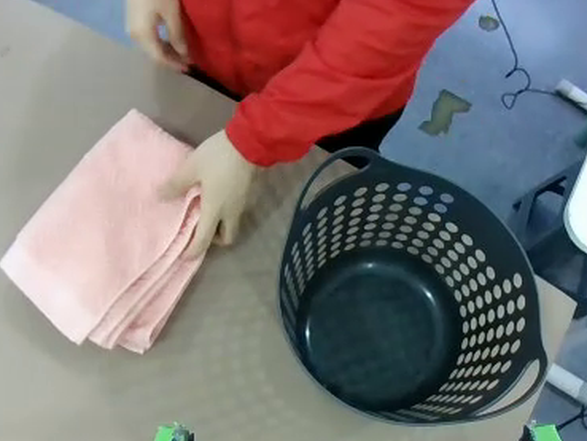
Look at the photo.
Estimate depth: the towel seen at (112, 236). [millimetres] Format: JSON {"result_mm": 661}
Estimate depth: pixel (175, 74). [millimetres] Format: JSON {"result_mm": 819}
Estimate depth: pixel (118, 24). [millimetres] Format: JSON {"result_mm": 1929}
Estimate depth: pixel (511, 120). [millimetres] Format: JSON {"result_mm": 1890}
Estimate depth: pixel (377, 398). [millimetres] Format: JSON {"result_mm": 654}
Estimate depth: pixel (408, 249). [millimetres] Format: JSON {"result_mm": 675}
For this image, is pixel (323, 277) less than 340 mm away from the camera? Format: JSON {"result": false}
